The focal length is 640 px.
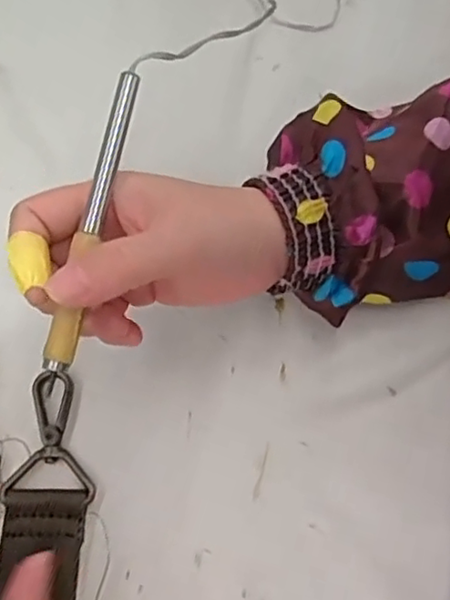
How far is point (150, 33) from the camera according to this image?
1.458ft

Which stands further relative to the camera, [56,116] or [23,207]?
[56,116]

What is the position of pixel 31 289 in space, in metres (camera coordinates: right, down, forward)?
(-0.073, -0.004, 0.240)

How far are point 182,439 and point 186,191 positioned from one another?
122mm

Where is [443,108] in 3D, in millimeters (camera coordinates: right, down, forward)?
(108, -95, 308)

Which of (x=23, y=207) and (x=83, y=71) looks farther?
(x=83, y=71)

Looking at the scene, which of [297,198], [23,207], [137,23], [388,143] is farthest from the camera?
[137,23]

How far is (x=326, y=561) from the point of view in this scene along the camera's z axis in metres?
0.29

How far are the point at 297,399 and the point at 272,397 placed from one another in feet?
0.04

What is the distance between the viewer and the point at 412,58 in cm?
44.0

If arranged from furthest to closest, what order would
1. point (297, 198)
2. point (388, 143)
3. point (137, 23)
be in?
point (137, 23) → point (388, 143) → point (297, 198)

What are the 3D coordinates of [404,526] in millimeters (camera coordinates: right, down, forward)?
(82, 103, 302)

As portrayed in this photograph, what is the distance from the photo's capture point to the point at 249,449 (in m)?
0.32

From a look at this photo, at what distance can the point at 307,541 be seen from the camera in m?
0.30

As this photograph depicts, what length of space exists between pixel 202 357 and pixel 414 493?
0.12 meters

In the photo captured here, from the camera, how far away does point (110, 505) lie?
299mm

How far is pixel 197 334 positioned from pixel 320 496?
0.10 meters

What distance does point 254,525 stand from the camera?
299mm

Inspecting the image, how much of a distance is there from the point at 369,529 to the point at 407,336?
0.10 m

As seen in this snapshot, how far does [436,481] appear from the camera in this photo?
0.31m

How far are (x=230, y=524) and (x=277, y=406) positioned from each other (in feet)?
0.19

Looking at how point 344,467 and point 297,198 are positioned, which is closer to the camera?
point 297,198

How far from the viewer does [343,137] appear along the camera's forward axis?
0.29m
